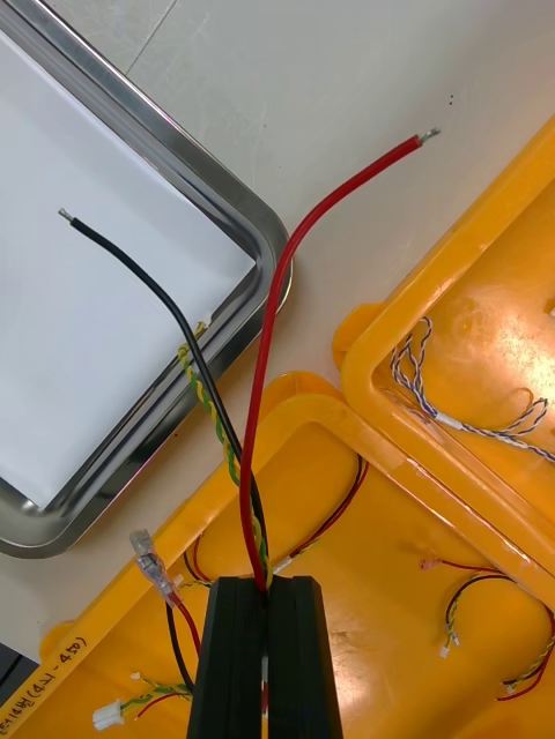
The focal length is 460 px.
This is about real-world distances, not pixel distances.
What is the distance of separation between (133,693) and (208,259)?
0.330 meters

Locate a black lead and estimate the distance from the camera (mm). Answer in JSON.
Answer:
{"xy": [149, 281], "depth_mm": 261}

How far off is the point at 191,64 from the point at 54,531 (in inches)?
10.92

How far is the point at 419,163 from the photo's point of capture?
253mm

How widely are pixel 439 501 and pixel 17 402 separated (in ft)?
0.824

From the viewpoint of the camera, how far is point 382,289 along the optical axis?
27.2 centimetres

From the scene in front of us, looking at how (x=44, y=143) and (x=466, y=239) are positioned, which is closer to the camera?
(x=466, y=239)

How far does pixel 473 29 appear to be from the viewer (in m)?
0.236

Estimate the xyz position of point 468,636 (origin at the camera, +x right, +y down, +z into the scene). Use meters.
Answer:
(0.153, 0.205, 0.344)

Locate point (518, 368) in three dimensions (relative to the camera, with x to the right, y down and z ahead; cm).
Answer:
(15.8, 0.0, 28.5)

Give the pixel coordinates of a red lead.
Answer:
(271, 300)

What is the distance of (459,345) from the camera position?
0.280m

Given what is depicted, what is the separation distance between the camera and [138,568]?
241 mm

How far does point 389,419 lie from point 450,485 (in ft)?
0.168

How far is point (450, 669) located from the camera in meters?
0.352

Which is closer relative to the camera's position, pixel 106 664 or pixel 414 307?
pixel 414 307

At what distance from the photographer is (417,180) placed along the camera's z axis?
0.256 meters

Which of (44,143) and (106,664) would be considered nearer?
(44,143)

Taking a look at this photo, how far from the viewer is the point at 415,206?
10.22 inches
